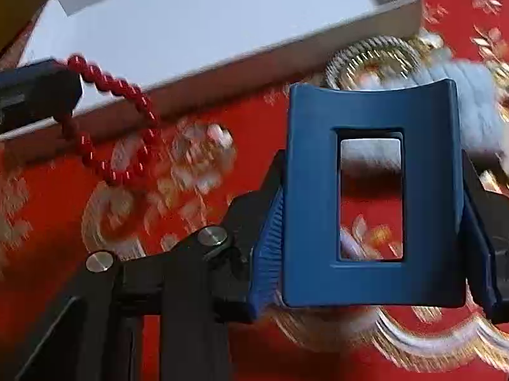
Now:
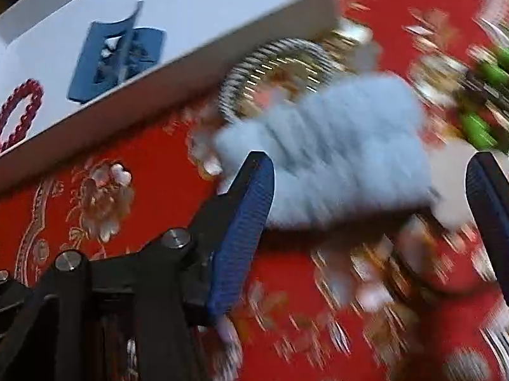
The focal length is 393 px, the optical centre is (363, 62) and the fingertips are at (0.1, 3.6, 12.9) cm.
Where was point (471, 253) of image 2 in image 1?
out of view
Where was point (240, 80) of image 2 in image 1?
[342, 65]
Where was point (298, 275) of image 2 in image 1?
[398, 213]
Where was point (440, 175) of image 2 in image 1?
[505, 141]
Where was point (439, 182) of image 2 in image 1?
[505, 145]
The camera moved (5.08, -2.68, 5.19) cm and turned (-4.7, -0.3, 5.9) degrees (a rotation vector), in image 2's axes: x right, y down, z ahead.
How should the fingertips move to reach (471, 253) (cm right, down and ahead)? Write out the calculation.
Match in image 1: out of view, so can't triangulate
Depth ≈ 13.5 cm
Right of the camera ≈ 4.2 cm
Down from the camera ≈ 7.4 cm
From the fingertips = (right, down, depth) - fingertips = (4.2, 7.4, 13.5) - (0.1, 3.6, 12.9) = (4.1, 3.8, 0.6) cm
Between the fingers? no
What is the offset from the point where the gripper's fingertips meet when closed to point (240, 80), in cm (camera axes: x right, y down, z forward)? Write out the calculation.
Match in image 1: (342, 65)
Lens distortion: small
Without the rotation = (342, 65) rotated by (4.7, 0.3, -5.9) degrees = (343, 35)
Parallax in x = 343 - 240 = 103 px
Pixels from centre = 343 - 363 = -20 px
Depth = (focal length · move right - pixels from centre · move ahead) / parallax = (393 · 5.08 - (-20) · 5.19) / 103 = (1996.44 - (-103.8)) / 103 = 2100.24 / 103 = 20.4 cm
Right of the camera ≈ -6.6 cm
Down from the camera ≈ 1.0 cm
From the fingertips = (right, down, depth) - fingertips = (-6.6, 1.0, 20.4) - (0.1, 3.6, 12.9) = (-6.7, -2.6, 7.5) cm
Between the fingers? no
